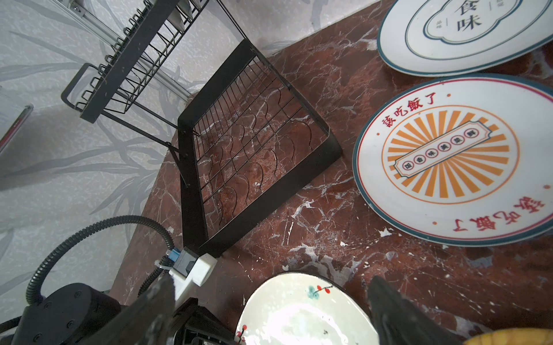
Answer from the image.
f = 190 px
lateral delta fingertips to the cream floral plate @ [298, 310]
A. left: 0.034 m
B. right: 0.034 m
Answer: B.
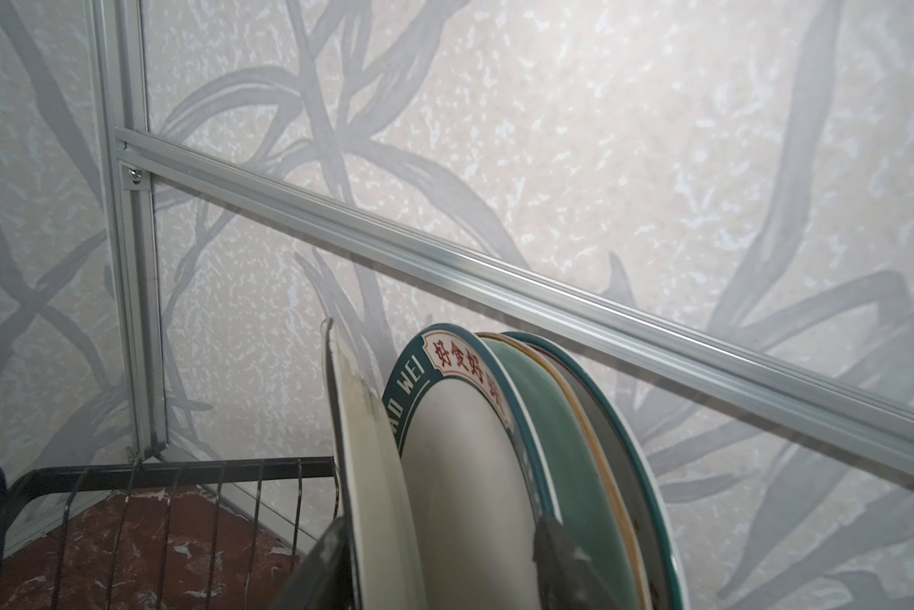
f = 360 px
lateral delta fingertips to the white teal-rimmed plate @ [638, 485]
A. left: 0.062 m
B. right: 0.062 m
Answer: B.
